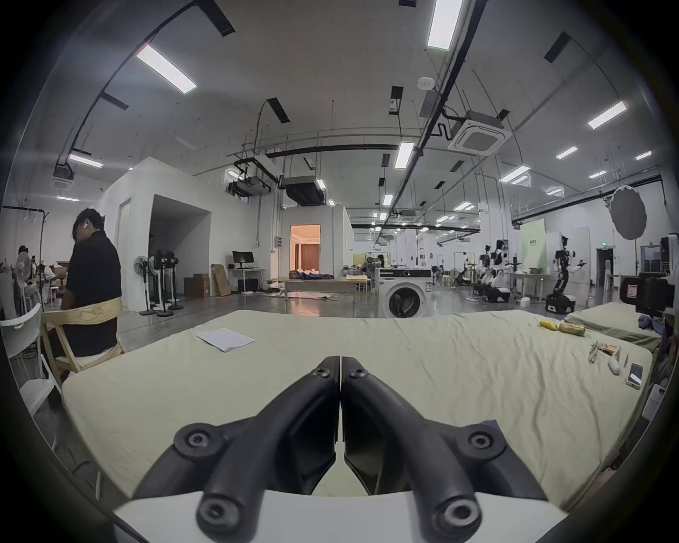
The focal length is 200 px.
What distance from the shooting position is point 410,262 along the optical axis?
791.7 centimetres

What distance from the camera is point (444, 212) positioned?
8.118m

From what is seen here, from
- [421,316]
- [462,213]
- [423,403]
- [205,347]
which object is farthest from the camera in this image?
[462,213]

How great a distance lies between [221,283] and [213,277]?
28.7 cm

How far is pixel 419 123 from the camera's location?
4.775m

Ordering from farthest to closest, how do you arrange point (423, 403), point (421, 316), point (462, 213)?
point (462, 213)
point (421, 316)
point (423, 403)

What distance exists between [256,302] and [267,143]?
5498 mm

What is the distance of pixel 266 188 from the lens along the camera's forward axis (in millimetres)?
6012

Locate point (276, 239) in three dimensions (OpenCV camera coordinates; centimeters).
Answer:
(-226.4, -115.1, 680.6)

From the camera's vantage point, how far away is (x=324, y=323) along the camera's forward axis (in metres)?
1.016

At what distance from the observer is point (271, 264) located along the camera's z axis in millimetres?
6610

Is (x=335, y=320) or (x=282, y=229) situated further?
(x=282, y=229)

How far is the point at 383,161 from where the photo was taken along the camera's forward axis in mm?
7403

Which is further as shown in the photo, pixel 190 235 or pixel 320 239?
pixel 320 239

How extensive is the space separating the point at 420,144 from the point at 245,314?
4.864 m

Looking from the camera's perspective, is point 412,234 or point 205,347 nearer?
point 205,347

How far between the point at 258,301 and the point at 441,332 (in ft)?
15.280

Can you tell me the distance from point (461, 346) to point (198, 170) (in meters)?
9.748

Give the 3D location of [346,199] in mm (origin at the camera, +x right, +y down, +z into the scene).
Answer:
(298, -3402, 9013)

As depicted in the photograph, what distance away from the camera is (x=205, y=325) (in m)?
0.800

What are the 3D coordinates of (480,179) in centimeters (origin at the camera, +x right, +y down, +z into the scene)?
(534.9, -352.4, 586.7)

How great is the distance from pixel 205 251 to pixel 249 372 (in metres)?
5.433

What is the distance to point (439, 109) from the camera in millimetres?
2468
